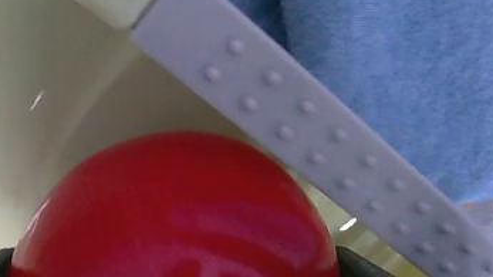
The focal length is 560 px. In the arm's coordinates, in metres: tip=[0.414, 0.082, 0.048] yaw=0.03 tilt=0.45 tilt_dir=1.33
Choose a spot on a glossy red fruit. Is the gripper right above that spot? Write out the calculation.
Glossy red fruit: at (176, 272)
Spot straight below the gripper: (171, 256)
Offset right in the picture ~ -0.003 m
Offset up in the picture ~ 0.022 m (measured parallel to the ground, though from here the point appears below the landing spot)
Picture right, in the arm's axes = (cos(yaw), sin(yaw)) = (cos(0.03), sin(0.03)) = (1.000, 0.030)
Picture up, in the arm's axes = (-sin(yaw), cos(yaw)) = (-0.030, 1.000)
Move = offset right * picture right + offset up * picture up = -0.003 * (1.000, 0.030) + 0.022 * (-0.030, 1.000) = (-0.004, 0.022) m
New position = tip + move = (0.414, 0.082) + (-0.004, 0.022) = (0.410, 0.104) m
Distance to move = sqrt((-0.004)**2 + 0.022**2) = 0.022 m
Lined up (within 0.02 m)? 0.022 >= 0.02, so no
